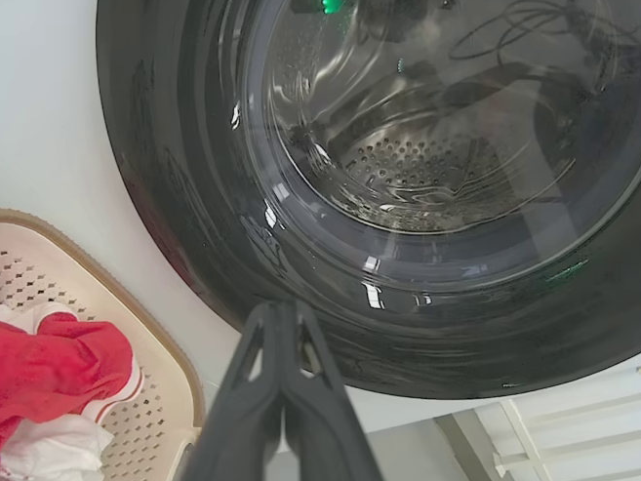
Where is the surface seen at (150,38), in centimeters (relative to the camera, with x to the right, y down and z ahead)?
(-10.7, -12.8, 29.2)

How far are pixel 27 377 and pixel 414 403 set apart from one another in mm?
342

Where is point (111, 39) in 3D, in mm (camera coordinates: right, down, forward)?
(-133, -129, 294)

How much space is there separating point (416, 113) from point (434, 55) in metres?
0.043

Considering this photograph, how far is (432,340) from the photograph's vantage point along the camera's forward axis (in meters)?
0.391

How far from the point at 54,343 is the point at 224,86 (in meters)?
0.232

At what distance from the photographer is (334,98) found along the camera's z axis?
35.5 centimetres

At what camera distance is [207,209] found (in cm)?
35.2

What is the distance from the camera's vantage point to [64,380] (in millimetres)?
345

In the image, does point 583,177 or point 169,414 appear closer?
point 583,177

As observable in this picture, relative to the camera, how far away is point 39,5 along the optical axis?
1.040ft

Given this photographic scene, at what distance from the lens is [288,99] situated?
354 mm

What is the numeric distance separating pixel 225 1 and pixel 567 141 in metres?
0.249

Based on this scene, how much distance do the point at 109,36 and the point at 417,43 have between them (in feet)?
0.667

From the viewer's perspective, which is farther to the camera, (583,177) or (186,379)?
(186,379)

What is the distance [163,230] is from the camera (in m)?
0.367

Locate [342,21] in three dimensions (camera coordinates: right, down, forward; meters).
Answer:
(0.016, -0.150, 0.323)

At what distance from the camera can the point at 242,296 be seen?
15.26 inches

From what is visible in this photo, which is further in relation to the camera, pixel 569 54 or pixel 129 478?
pixel 129 478

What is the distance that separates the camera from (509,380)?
1.276ft

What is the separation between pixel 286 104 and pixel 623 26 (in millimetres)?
223
